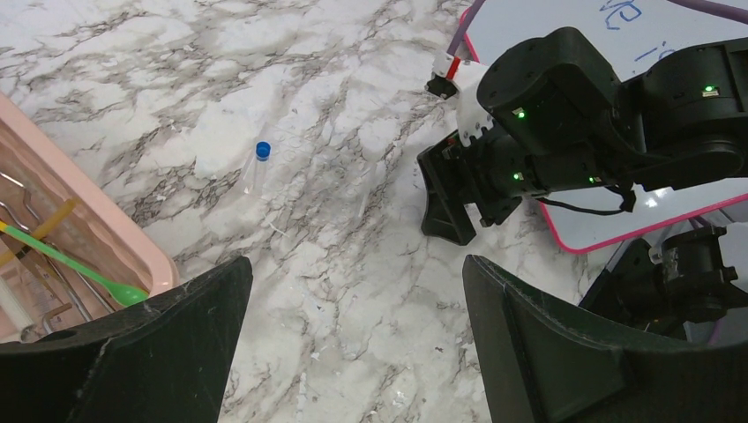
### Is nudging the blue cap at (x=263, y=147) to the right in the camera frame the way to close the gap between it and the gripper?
yes

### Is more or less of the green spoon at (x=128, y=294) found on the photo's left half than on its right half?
more

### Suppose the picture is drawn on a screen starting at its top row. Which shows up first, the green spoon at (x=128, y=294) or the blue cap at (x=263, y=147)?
the blue cap

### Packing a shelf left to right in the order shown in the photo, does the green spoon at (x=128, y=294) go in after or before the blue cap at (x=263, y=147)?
before

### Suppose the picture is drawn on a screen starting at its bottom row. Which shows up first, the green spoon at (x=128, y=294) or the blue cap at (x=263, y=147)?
the green spoon

